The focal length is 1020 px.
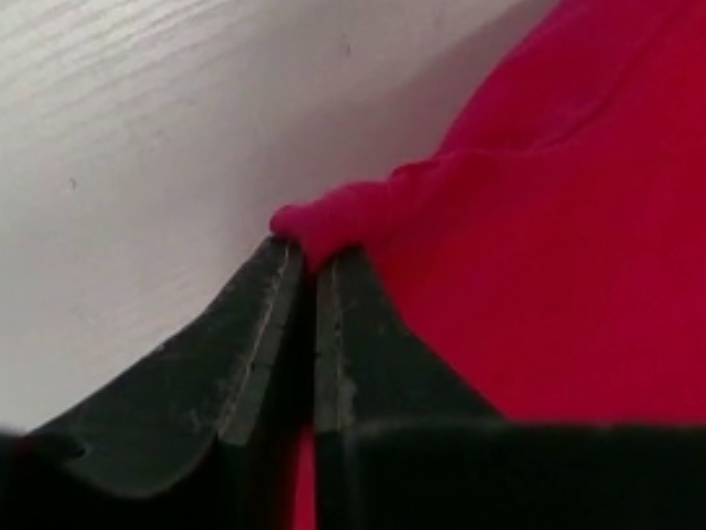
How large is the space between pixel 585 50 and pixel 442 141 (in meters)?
0.037

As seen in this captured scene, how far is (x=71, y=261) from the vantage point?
9.26 inches

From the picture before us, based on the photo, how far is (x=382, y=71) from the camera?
222mm

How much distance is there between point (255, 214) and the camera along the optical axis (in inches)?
9.17

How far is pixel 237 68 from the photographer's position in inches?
8.70

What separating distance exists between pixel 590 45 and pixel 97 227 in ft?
0.384

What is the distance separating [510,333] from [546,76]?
0.196ft

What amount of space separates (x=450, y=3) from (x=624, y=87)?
4.2cm

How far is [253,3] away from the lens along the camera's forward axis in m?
0.216

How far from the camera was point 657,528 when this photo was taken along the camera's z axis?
3.4 cm

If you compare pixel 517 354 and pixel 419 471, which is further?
pixel 517 354

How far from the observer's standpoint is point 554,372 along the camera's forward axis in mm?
239

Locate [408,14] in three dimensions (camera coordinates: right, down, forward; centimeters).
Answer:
(1.2, -5.5, 21.8)

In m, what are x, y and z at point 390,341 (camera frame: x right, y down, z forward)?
(0.004, 0.007, 0.103)

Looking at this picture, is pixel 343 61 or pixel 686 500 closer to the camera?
pixel 686 500

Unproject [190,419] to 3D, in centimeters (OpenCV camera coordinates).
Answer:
(-1.3, 1.2, 8.3)

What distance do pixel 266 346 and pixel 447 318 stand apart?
0.441 ft

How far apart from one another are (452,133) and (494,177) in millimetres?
13

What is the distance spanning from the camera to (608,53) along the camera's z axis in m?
0.211

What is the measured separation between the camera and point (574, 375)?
240 mm
